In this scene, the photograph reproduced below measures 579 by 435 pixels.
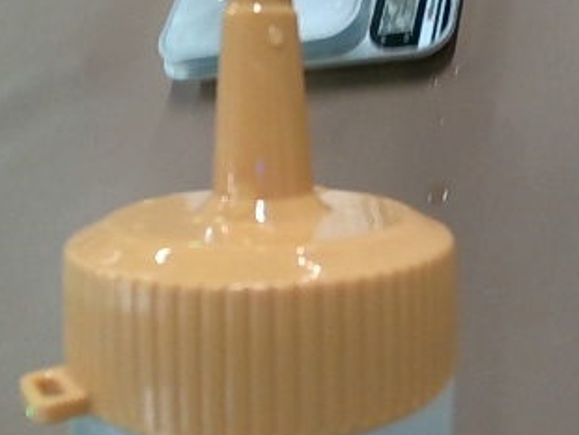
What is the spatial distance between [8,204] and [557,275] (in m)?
0.38

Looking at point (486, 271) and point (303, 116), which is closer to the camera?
point (303, 116)

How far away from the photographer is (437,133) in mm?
385

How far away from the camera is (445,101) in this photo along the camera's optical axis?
39.3 centimetres

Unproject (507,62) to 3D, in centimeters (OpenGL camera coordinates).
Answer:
(12.0, 8.6, -38.6)

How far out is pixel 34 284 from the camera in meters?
0.47

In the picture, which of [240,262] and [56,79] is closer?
[240,262]

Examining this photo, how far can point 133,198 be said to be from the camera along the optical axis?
0.47 m

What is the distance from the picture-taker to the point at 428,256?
9.1 cm

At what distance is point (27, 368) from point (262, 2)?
393 mm

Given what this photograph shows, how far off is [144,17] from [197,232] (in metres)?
0.51

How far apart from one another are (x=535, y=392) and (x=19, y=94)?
46.7cm

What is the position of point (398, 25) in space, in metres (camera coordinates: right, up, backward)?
(0.063, 0.111, -0.408)

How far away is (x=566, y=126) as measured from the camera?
35.1 centimetres

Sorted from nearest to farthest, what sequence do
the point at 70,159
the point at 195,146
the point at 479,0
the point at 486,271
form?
1. the point at 486,271
2. the point at 479,0
3. the point at 195,146
4. the point at 70,159

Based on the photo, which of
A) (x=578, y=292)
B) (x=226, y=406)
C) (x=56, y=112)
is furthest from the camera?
(x=56, y=112)

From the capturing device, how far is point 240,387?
0.08 metres

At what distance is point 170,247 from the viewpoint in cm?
8.9

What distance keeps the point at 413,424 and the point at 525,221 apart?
0.27 m

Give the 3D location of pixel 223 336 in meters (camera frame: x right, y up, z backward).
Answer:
(-0.007, -0.013, -0.080)

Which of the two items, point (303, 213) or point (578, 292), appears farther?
point (578, 292)

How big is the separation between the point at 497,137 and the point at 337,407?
1.011ft

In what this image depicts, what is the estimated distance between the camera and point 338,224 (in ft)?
0.31
